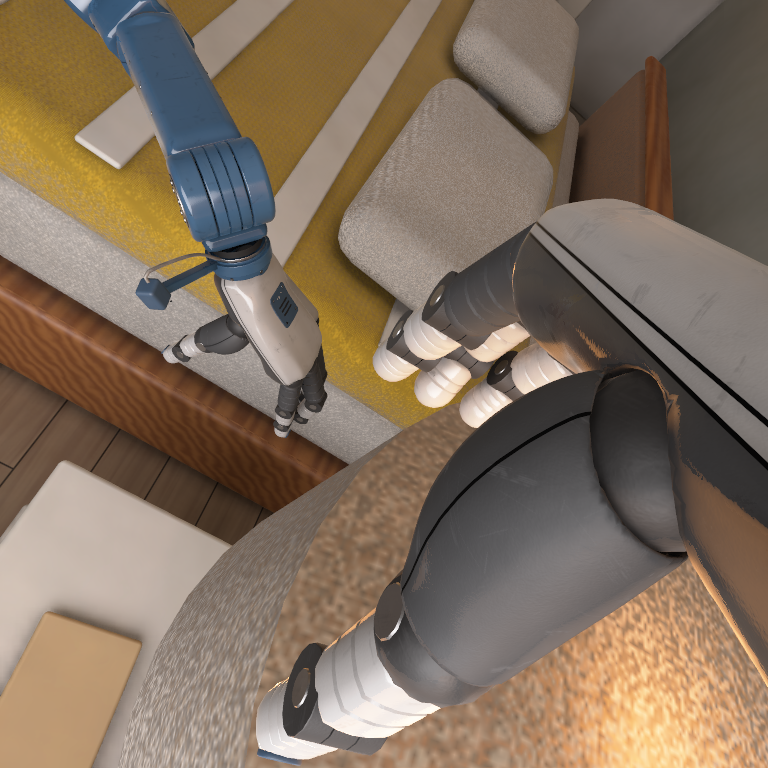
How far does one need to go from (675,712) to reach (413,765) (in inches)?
5.70

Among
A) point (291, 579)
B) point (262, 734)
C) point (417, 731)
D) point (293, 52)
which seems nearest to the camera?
point (262, 734)

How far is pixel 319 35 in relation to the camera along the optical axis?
1.46 m

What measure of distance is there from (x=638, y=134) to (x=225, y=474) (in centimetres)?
177.7

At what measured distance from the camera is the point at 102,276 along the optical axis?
45.75 inches

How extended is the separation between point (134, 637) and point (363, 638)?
800 mm

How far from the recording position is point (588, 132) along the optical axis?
2508mm

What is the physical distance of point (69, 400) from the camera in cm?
147.7

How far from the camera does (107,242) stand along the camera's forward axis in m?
1.10

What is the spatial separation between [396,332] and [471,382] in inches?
38.78

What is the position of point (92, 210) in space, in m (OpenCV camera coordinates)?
(-0.485, -0.289, 1.007)

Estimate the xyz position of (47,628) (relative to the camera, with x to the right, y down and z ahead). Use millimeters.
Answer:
(-419, 304, 754)

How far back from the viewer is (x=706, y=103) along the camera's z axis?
9.156ft

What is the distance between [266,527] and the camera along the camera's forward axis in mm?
385

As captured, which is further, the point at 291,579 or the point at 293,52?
the point at 293,52

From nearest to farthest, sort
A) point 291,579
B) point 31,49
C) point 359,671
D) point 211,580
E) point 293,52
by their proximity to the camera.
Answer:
point 359,671 → point 291,579 → point 211,580 → point 31,49 → point 293,52

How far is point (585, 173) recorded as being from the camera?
2292 millimetres

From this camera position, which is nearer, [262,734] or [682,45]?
[262,734]

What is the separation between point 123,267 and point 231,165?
698 millimetres

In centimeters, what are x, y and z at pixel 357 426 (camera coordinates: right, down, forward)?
(-5.7, 9.2, 131.1)

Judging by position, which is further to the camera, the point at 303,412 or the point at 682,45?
the point at 682,45

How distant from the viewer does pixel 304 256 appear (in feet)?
3.68

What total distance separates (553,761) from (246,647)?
0.437 ft
